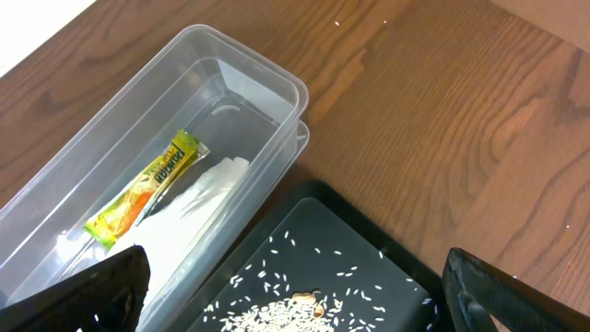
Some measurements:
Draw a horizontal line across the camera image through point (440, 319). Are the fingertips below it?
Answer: no
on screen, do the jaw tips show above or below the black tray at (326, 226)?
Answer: below
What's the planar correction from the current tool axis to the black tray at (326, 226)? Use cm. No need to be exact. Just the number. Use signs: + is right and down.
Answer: 3, 11
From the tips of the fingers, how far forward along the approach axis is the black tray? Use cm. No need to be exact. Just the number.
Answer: 18
